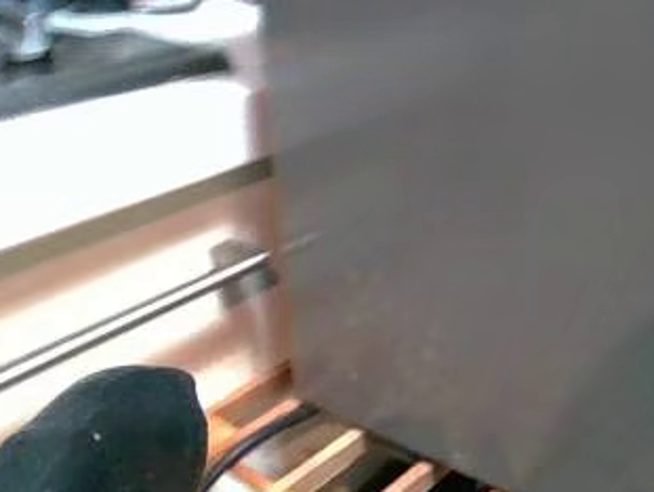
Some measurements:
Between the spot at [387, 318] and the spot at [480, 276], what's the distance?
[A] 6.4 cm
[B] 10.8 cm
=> A
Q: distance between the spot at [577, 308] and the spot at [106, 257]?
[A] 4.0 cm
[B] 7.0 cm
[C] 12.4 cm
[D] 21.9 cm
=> D
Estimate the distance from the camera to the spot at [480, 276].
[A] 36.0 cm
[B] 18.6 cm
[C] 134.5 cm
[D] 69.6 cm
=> A
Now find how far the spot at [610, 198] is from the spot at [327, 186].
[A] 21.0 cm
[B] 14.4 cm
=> B
